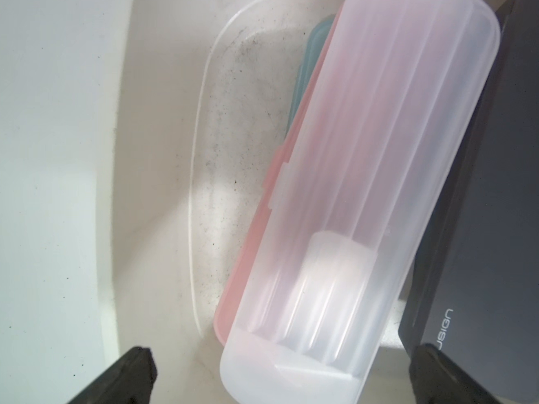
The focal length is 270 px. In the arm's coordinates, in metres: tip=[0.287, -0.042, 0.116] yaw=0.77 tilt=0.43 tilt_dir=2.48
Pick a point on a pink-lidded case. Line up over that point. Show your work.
Pink-lidded case: at (355, 199)
Where the gripper would land: (290, 304)
Offset right in the picture ≈ 0.033 m
Offset up in the picture ≈ 0.050 m
Picture right, in the arm's axes = (cos(yaw), sin(yaw)) = (cos(0.77), sin(0.77)) = (0.718, 0.696)
Picture up, in the arm's axes = (-sin(yaw), cos(yaw)) = (-0.696, 0.718)
Move = offset right × picture right + offset up × picture up = 0.033 × (0.718, 0.696) + 0.050 × (-0.696, 0.718) = (-0.011, 0.059) m
Goal = tip + move = (0.287, -0.042) + (-0.011, 0.059) = (0.276, 0.017) m
Distance to move = √((-0.011)² + 0.059²) = 0.060 m
Lined up before moving (within 0.02 m)? 0.060 ≥ 0.02, so no
